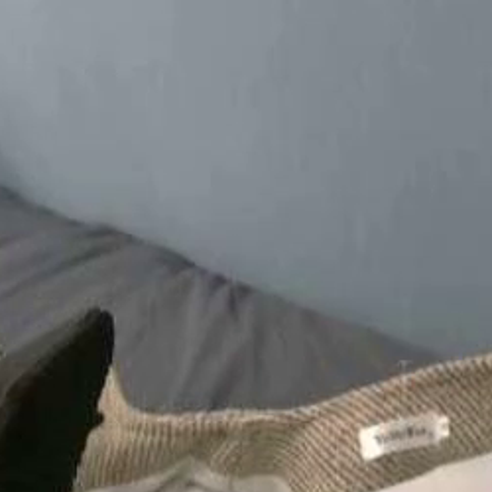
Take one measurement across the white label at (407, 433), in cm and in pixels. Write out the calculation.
Actual span ≈ 5.8 cm
Edge pixels: (361, 444), (447, 424)
Span in the image = √((447 - 361)² + (444 - 424)²) = 88 px
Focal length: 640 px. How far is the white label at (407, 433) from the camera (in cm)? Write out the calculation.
Distance = focal length · actual span / span in the image = 640 · 5.8 / 88 = 42.2 cm
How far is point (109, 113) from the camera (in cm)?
93.0
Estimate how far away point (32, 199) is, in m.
1.226
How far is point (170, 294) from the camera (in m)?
0.812
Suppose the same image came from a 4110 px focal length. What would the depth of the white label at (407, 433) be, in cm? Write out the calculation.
Distance = focal length · actual span / span in the image = 4110 · 5.8 / 88 = 270.9 cm
